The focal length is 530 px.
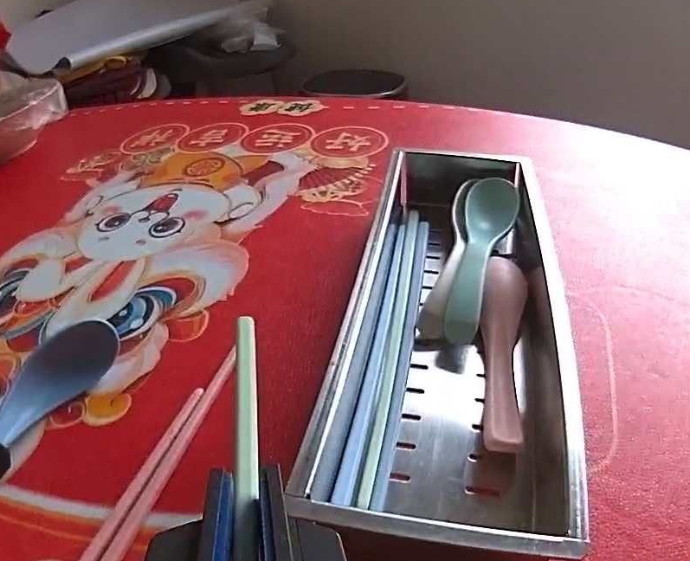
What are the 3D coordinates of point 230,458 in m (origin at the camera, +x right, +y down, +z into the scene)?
(-0.047, 0.074, 0.212)

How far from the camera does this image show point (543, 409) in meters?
0.212

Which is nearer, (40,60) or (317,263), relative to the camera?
(317,263)

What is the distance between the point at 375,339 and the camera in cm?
25.6

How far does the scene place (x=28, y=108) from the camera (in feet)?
1.733

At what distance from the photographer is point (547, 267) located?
250 mm

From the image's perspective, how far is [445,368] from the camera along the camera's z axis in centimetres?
25.2

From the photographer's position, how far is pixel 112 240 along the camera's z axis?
1.219ft

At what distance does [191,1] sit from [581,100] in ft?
3.106

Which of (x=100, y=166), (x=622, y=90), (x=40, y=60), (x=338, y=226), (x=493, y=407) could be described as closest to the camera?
(x=493, y=407)

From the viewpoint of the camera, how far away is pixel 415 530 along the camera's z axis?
0.144m

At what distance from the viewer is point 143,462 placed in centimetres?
20.9

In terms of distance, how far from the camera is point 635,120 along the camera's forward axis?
1.128 meters

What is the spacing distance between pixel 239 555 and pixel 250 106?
589 millimetres

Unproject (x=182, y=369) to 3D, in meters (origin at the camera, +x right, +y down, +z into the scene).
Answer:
(-0.081, 0.044, 0.257)

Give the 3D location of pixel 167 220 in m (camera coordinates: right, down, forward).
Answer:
(-0.132, -0.048, 0.388)

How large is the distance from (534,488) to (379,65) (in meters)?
1.227

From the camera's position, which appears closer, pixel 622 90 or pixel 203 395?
pixel 203 395

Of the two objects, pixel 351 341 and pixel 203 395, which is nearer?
pixel 351 341

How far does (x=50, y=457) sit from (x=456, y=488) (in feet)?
0.595

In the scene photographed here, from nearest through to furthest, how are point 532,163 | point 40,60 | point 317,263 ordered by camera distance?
1. point 317,263
2. point 532,163
3. point 40,60

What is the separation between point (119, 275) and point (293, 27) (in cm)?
112.9

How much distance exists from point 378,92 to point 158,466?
1.035 m
